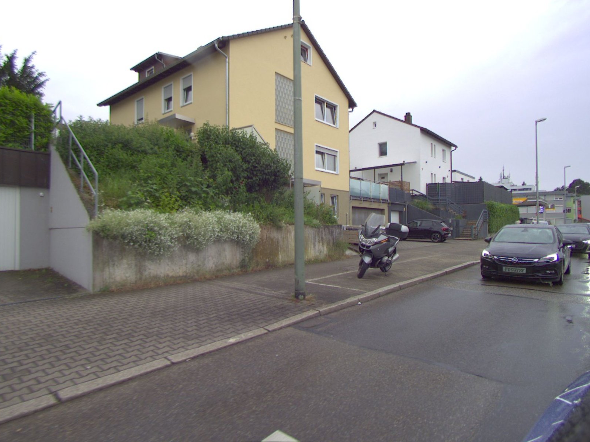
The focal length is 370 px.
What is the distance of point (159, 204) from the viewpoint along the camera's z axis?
876cm

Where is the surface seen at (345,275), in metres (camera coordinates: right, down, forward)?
(1.24, 1.31, 9.17)

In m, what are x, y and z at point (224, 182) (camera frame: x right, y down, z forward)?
(-1.95, -1.04, 10.05)

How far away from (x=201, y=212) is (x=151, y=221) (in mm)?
1676

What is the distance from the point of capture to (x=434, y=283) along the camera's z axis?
890 cm

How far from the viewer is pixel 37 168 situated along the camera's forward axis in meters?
10.1

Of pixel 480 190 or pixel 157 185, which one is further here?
pixel 480 190

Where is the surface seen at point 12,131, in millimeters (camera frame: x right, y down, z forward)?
(-8185, -2506, 10127)

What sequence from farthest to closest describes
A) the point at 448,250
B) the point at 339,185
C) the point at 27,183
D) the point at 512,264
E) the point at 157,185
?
1. the point at 339,185
2. the point at 448,250
3. the point at 27,183
4. the point at 512,264
5. the point at 157,185

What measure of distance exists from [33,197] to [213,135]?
5413 millimetres

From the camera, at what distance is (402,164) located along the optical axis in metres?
34.3

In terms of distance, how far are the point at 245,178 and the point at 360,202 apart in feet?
51.0

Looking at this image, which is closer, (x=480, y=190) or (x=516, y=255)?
(x=516, y=255)

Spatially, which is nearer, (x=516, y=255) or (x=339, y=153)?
(x=516, y=255)

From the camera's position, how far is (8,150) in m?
9.52

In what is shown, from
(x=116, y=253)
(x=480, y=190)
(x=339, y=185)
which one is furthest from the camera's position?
(x=480, y=190)

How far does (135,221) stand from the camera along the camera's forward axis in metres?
7.25

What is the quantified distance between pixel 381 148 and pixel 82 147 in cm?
3151

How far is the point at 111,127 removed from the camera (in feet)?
30.9

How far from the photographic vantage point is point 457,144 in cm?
3984

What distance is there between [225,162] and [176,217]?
3189 millimetres

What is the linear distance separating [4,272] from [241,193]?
6.61 m

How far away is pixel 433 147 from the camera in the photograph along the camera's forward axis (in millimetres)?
36010
